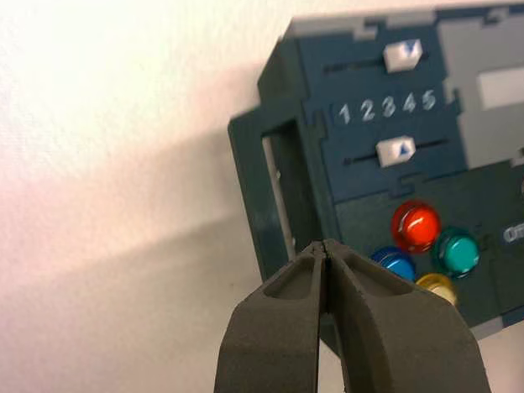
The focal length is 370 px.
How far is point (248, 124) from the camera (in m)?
0.20
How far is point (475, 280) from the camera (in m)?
0.24
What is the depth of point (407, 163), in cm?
23.0
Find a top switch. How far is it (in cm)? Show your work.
Location: (403, 52)
Endpoints: (385, 60), (423, 51)
Size in the image = sqrt((423 - 385)**2 + (60 - 51)**2) = 39 px
Actual size ~ 2.3 cm
Depth = focal length * actual size / size in the image = 370 * 2.3 / 39 = 21.8 cm
